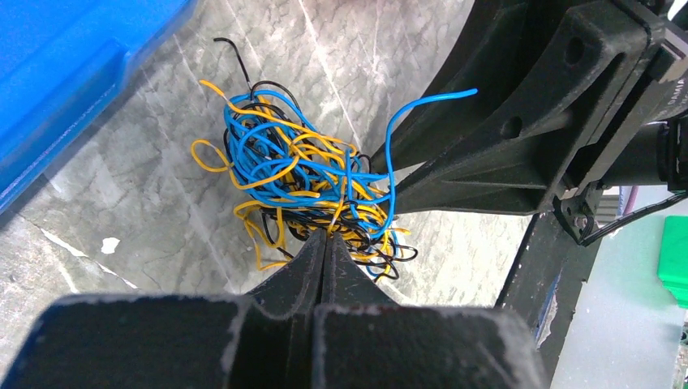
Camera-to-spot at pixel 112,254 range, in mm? 146 millimetres.
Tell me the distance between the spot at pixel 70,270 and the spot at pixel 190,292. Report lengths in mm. 47 millimetres.
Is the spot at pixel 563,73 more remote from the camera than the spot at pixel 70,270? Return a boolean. False
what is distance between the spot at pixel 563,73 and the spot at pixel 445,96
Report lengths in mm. 55 millimetres.
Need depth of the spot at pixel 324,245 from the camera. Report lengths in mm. 123 millimetres.
